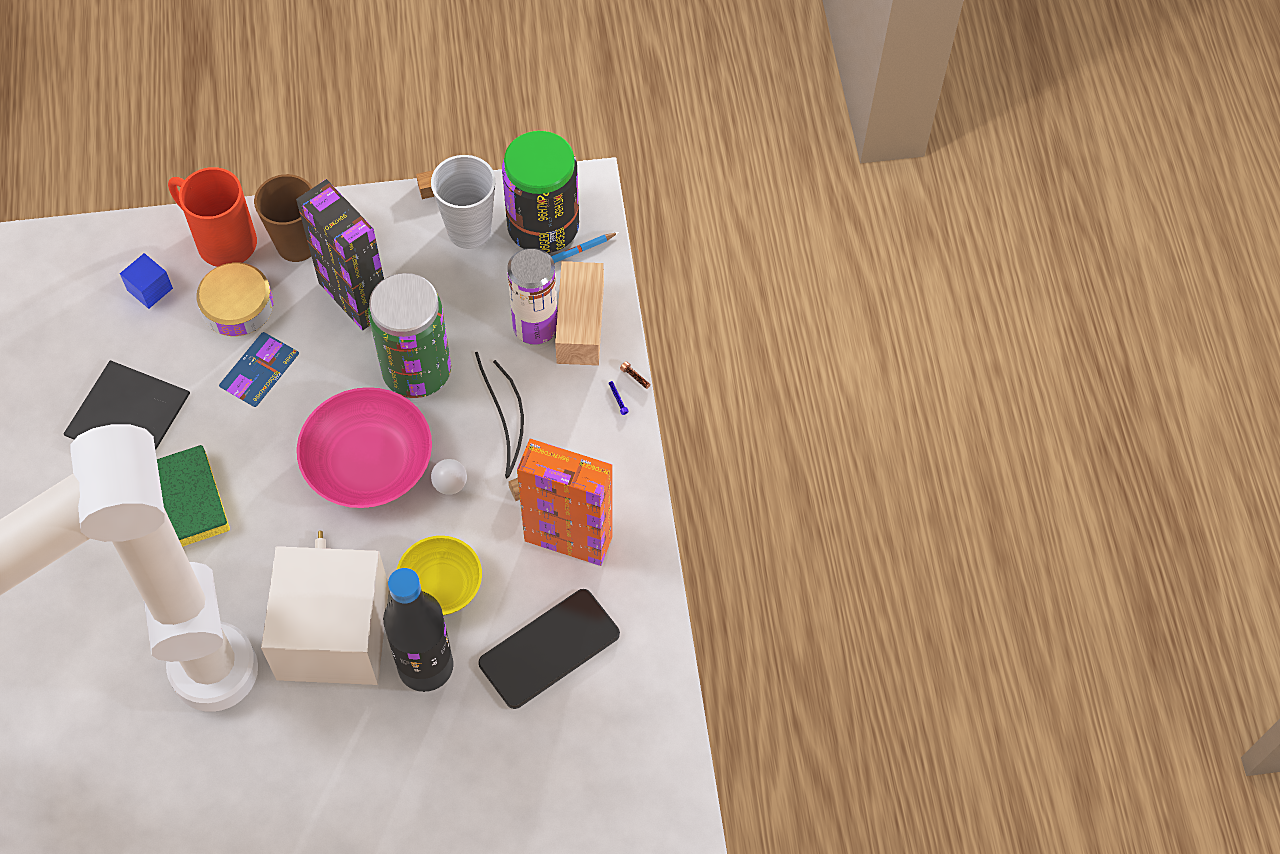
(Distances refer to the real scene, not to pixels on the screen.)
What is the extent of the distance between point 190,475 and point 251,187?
56.65 inches

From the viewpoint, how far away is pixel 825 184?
3418 mm

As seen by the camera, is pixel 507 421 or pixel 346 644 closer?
pixel 346 644

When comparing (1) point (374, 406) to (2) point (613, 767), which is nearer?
(2) point (613, 767)

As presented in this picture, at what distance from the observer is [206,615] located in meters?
1.807

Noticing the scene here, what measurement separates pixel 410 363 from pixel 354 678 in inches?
13.92

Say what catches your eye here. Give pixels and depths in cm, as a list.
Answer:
- box [325, 615]: 191.1 cm
- bowl [364, 447]: 210.6 cm

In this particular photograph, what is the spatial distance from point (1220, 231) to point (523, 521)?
1.868 meters

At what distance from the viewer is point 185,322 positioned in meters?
2.183

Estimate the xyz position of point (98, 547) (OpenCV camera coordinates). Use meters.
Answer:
(-0.598, 0.133, 2.050)

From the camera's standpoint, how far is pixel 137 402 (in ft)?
6.979

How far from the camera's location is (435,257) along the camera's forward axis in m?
2.229

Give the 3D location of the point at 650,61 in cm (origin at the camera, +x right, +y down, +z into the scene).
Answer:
(2.0, -69.7, 354.3)

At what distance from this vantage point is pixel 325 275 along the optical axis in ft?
7.084

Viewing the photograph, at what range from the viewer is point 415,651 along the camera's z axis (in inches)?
73.62

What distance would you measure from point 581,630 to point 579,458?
0.212m

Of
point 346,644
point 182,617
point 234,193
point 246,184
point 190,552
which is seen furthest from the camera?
point 246,184

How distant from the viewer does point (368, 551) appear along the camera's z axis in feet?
6.378
